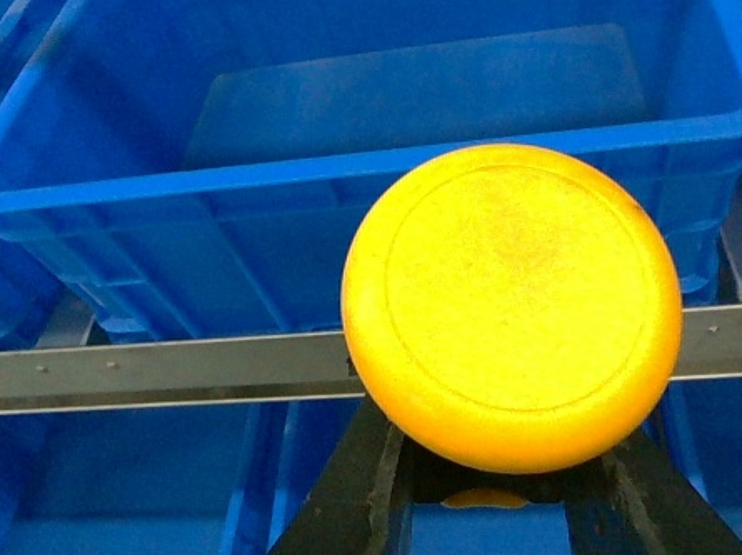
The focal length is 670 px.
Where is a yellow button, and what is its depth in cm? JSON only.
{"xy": [514, 300], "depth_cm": 6.9}
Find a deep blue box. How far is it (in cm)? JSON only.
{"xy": [257, 59], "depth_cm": 64.3}
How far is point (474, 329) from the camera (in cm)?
6.8
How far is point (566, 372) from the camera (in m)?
0.066
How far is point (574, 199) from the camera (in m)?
0.074
